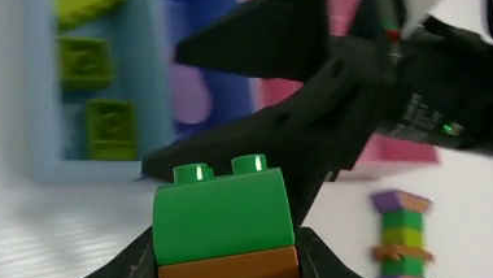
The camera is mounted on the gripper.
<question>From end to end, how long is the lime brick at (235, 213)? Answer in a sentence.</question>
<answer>In the real world, the longest dimension of the lime brick at (235, 213) is about 33 mm.</answer>
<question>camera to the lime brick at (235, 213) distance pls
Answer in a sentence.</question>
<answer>The depth of the lime brick at (235, 213) is 123 mm.</answer>
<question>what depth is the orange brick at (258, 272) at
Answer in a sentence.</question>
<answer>In this image, the depth of the orange brick at (258, 272) is roughly 118 mm.</answer>
